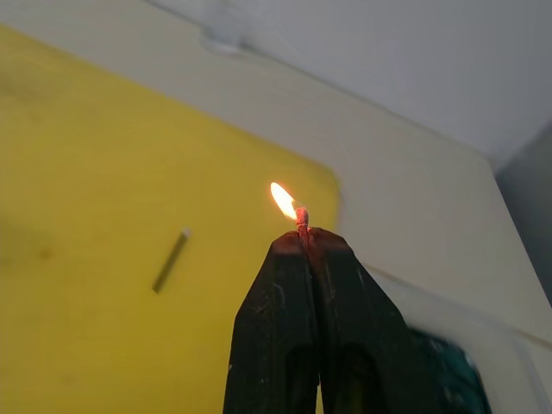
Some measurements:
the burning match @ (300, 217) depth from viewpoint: 11.0 centimetres
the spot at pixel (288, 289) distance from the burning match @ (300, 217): 4.3 centimetres
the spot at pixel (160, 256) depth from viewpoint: 26.1 centimetres
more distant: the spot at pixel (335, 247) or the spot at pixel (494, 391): the spot at pixel (494, 391)
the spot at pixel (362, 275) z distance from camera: 7.3 centimetres
